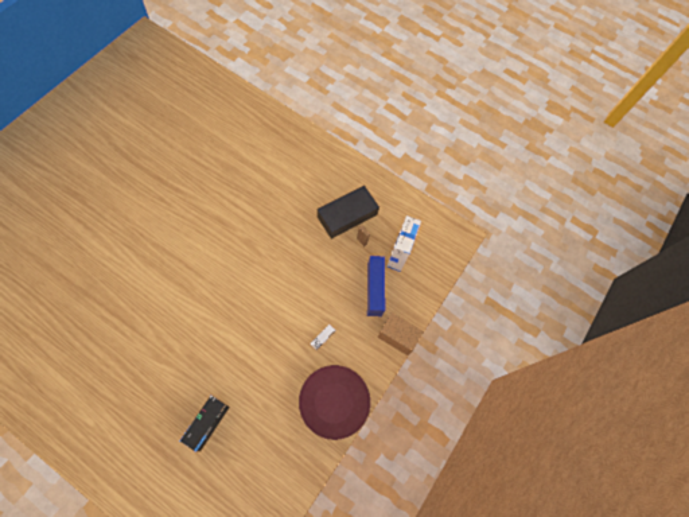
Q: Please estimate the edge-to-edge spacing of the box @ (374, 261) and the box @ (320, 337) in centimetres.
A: 7
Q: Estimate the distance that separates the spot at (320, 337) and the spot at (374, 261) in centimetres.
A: 18
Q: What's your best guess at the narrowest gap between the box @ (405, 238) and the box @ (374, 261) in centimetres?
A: 1
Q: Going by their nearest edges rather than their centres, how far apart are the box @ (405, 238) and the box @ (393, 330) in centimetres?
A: 11
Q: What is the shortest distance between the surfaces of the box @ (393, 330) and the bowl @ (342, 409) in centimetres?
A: 9
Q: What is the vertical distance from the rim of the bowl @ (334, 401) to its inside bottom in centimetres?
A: 3
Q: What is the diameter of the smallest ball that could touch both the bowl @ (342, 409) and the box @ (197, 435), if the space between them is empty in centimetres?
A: 13
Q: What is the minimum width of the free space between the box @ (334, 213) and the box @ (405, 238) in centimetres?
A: 7
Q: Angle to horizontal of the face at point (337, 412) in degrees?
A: 0
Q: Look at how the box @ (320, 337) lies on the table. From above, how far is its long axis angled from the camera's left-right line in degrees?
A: 46
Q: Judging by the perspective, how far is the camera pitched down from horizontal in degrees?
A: 68
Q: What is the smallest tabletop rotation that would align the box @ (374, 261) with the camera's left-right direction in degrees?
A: 89
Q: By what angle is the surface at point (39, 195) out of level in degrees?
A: 0
